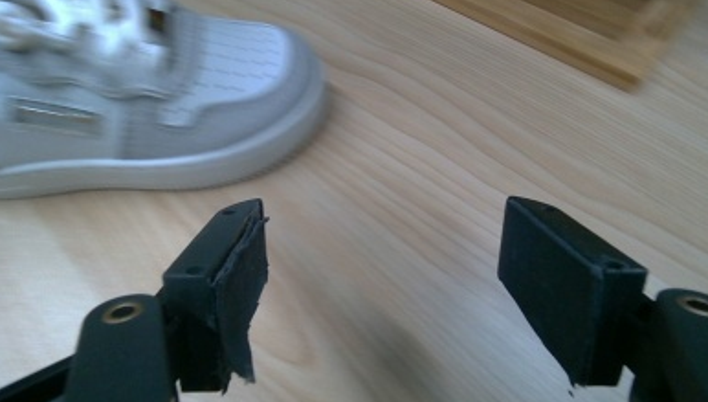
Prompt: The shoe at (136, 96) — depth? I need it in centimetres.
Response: Estimated at 14.0 cm.

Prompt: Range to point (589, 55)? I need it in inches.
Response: Point (589, 55) sits about 8.0 in away.

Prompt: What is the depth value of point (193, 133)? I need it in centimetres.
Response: Somewhere near 14.7 cm.

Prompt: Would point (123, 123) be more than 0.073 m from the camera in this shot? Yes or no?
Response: Yes

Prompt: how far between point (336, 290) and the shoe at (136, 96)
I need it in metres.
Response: Straight line: 0.099 m.

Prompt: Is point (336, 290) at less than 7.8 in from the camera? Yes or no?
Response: Yes

